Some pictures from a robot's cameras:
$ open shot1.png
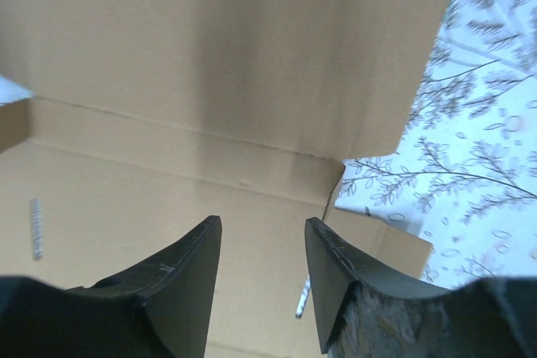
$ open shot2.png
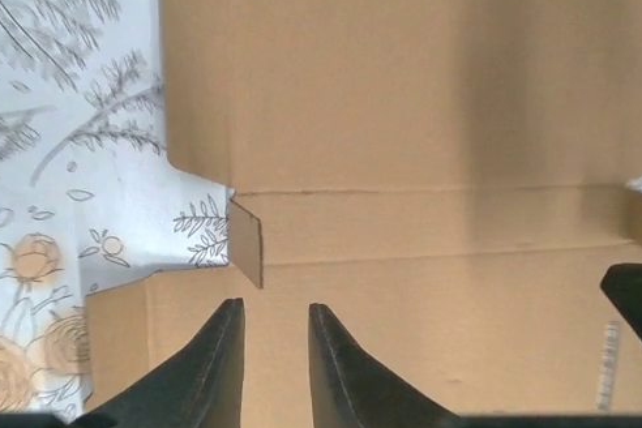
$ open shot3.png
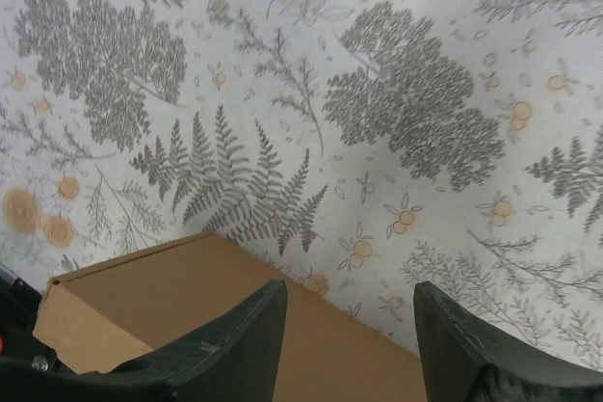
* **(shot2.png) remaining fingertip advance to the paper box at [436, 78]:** 12.3 cm
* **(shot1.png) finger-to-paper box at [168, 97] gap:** 9.6 cm
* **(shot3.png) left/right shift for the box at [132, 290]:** 10.8 cm to the left
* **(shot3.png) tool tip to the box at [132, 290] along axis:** 2.9 cm
